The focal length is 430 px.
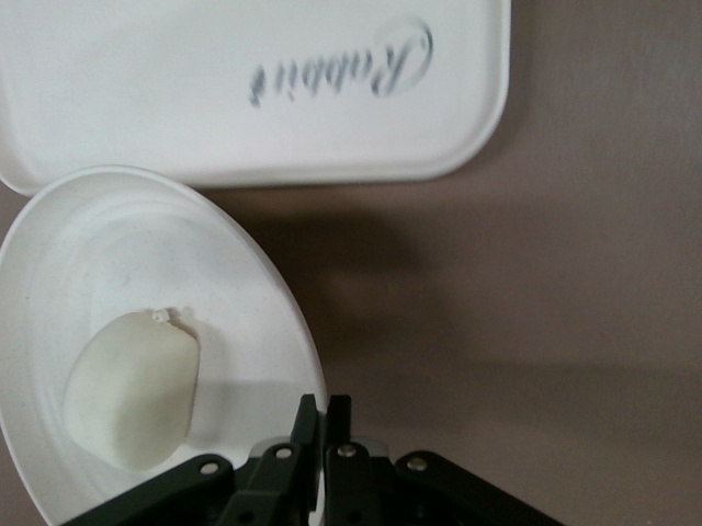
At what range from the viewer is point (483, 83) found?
6.50 inches

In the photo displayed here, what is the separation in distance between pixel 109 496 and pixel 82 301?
10.1cm

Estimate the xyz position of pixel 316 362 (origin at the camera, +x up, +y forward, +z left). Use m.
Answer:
(-0.036, 0.158, 0.014)

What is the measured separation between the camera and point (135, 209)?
0.183 metres

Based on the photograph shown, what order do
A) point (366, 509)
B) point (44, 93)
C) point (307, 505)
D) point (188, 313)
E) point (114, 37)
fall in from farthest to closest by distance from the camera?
1. point (44, 93)
2. point (114, 37)
3. point (188, 313)
4. point (307, 505)
5. point (366, 509)

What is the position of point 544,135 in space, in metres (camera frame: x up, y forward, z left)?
(0.051, 0.165, -0.075)

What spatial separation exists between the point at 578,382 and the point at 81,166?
0.286 meters

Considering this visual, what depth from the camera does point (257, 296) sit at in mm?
175

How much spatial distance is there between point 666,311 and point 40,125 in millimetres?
338

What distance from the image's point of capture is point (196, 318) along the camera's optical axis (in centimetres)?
19.1

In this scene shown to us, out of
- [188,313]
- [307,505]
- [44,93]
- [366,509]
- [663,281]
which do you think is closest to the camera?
[366,509]

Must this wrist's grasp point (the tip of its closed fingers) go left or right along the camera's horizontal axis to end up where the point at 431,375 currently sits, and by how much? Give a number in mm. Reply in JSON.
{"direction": "right", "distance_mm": 48}

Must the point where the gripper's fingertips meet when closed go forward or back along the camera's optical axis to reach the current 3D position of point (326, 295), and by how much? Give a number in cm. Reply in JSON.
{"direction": "forward", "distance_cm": 4.9}

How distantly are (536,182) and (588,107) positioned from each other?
3.2 cm

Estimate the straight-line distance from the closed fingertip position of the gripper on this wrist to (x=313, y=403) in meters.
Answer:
0.016

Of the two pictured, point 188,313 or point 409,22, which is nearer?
point 409,22

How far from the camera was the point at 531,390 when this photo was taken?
0.188 meters

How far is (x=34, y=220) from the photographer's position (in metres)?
0.188

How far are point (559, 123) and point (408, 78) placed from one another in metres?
0.062

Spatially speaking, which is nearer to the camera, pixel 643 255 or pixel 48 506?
pixel 643 255

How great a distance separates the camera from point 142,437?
0.180m

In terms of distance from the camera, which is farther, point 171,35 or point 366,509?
point 171,35

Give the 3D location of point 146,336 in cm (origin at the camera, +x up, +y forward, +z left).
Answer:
(-3.3, 19.2, 9.4)

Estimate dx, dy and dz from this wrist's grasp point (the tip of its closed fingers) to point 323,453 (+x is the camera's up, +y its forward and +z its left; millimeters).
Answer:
(1, -32, -1)

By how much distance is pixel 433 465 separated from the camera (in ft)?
0.353

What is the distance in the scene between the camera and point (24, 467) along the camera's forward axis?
21.3 cm

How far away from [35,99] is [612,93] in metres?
0.301
